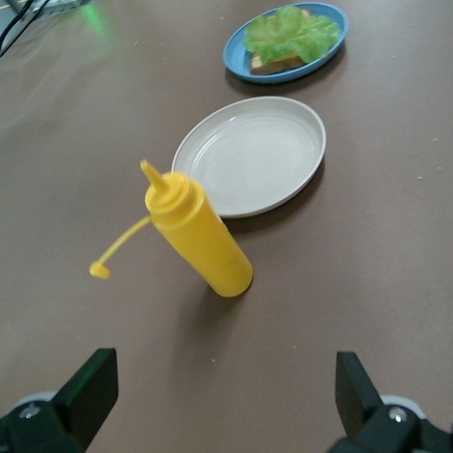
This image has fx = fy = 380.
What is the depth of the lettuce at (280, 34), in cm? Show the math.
Real size ≈ 15.3 cm
Edge pixels: (244, 36), (339, 32)
Apparent size = √((339 - 244)² + (36 - 32)²) = 95 px
Distance = focal length · real size / apparent size = 380 · 15.3 / 95 = 61.2 cm
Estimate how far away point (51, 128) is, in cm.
67.2
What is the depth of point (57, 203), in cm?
54.5
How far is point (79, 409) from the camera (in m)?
0.117
